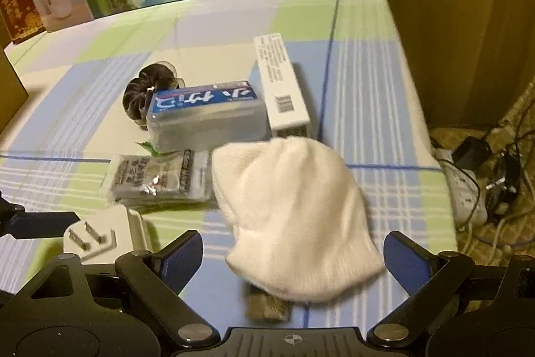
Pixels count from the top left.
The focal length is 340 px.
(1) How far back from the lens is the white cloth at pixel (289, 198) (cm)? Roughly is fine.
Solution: About 17 centimetres
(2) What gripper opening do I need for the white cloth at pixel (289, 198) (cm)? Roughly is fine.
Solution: About 8 centimetres
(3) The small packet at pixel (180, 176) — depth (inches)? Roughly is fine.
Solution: About 9 inches
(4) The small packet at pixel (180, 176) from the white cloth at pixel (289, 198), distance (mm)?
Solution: About 95 millimetres
